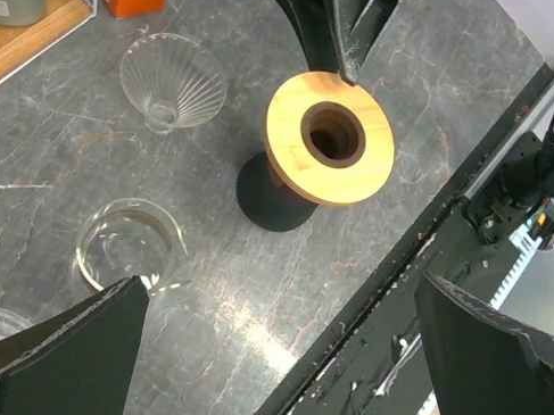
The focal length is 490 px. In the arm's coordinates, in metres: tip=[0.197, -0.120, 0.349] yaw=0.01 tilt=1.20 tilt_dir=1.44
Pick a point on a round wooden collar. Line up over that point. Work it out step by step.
Round wooden collar: pixel (329, 143)
Where the gripper would land: (156, 346)
Offset right in the image ~ 0.126 m
Offset up in the image ~ 0.170 m
Image right, in the arm's axes = (cos(yaw), sin(yaw)) = (cos(0.01), sin(0.01)) = (1.000, 0.010)
Image up, in the arm's axes = (-sin(yaw), cos(yaw)) = (-0.010, 1.000)
Move = offset right * image right + offset up * image up = 0.126 * (1.000, 0.010) + 0.170 * (-0.010, 1.000) = (0.124, 0.171) m
Goal = tip + move = (0.197, -0.120) + (0.124, 0.171) = (0.321, 0.051) m
Distance to move = sqrt(0.124**2 + 0.171**2) = 0.211 m
Already lined up (within 0.02 m)? 0.211 >= 0.02, so no
